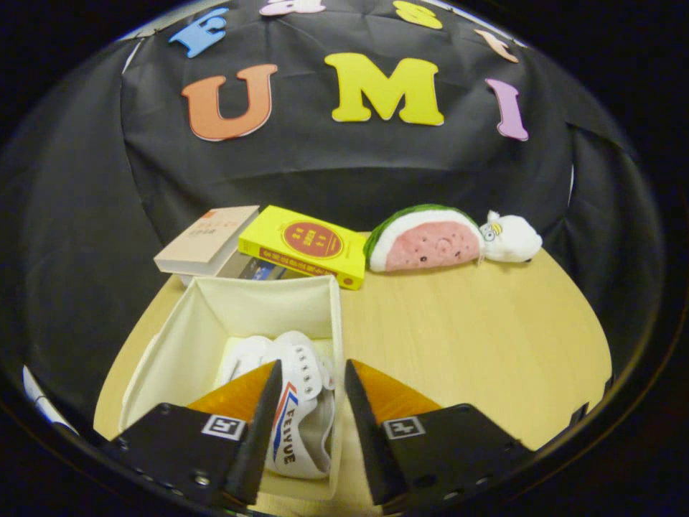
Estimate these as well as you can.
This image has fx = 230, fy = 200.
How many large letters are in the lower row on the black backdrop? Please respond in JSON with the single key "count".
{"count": 3}
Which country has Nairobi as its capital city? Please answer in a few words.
Kenya
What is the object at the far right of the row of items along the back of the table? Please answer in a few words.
A small white plush toy
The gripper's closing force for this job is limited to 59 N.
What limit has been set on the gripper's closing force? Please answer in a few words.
59 N
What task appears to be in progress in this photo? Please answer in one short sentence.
A gripper appears to be handling white footwear in an open cream box.
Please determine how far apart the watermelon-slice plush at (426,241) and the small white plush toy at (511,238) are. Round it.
approximately 0.26 m
